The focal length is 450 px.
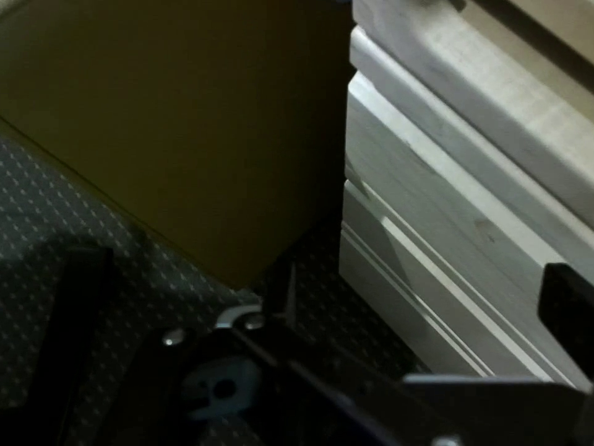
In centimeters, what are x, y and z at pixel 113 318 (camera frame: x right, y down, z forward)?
(-31.7, 16.7, 82.3)

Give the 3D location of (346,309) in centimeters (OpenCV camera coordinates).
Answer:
(8.5, 14.6, 76.0)

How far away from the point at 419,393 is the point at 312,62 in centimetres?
42.9

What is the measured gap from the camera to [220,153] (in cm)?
48.9

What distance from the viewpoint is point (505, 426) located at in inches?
3.21

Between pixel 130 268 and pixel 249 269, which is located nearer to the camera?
pixel 249 269

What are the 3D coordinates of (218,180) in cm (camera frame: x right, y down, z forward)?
(-8.7, -4.8, 52.0)

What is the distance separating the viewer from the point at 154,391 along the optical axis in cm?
9.3

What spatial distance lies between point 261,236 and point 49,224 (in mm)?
455

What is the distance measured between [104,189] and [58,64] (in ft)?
0.43

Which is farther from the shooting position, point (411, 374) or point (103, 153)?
point (411, 374)

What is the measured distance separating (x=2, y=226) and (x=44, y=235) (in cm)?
8.4

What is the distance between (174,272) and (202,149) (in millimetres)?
423

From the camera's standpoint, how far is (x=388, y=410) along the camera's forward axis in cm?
7.7

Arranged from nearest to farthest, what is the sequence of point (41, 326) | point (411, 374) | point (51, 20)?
1. point (51, 20)
2. point (411, 374)
3. point (41, 326)

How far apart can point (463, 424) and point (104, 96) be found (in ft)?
1.17

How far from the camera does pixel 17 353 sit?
2.722 feet

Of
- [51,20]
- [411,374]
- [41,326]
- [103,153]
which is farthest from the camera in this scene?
[41,326]

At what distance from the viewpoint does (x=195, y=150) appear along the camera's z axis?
463 millimetres

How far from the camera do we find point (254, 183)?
0.57m

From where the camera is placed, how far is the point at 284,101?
48.8 cm

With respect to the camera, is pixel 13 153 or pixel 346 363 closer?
pixel 346 363

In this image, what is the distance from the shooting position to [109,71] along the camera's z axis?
0.35 m
